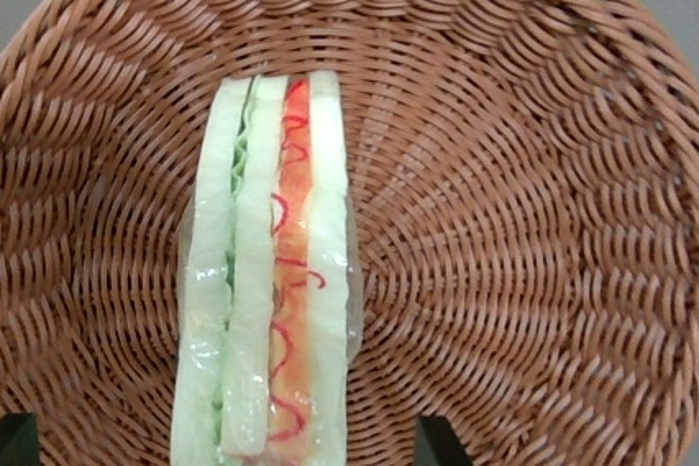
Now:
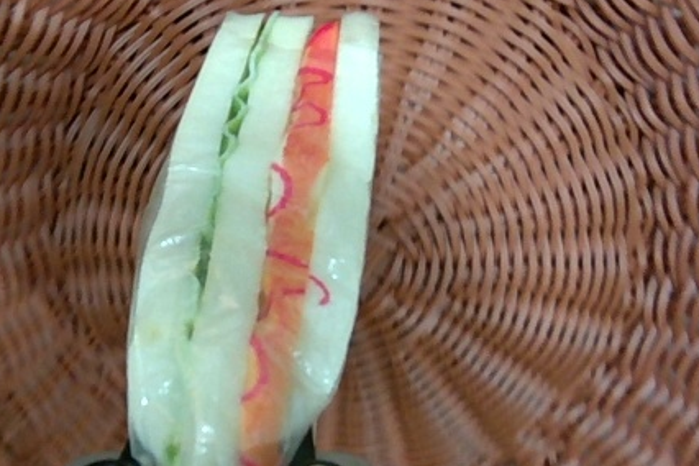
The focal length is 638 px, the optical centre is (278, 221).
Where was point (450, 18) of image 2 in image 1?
[391, 74]
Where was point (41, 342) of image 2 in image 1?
[70, 382]
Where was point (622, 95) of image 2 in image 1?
[539, 122]
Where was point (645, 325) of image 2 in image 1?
[586, 311]
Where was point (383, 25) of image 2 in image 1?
[339, 81]
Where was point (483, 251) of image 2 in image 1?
[442, 262]
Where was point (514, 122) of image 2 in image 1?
[454, 152]
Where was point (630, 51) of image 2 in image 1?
[539, 87]
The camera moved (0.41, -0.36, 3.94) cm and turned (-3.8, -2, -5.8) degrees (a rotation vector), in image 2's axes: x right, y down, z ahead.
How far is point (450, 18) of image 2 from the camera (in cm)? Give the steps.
In image 1: (391, 74)
Lens distortion: small
With the camera's turn undone = (391, 74) rotated by (3.8, 2, 5.8) degrees = (433, 41)
Shift in y = 41 - 18 = 23 px
Pixels from centre = 41 - 221 = -180 px
Depth = (focal length * move down - pixels from centre * move ahead) / shift = (638 * (-0.36) - (-180) * 3.94) / 23 = (-229.68 - (-709.2)) / 23 = 479.52 / 23 = 20.8 cm
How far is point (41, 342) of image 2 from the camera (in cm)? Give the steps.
In image 1: (70, 382)
Lens distortion: small
With the camera's turn undone = (70, 382) rotated by (3.8, 2, 5.8) degrees = (84, 316)
Shift in x = 84 - 41 = 43 px
Pixels from centre = 84 - 278 = -194 px
Depth = (focal length * move right - pixels from centre * move ahead) / shift = (638 * 0.41 - (-194) * 3.94) / 43 = (261.58 - (-764.36)) / 43 = 1025.94 / 43 = 23.9 cm
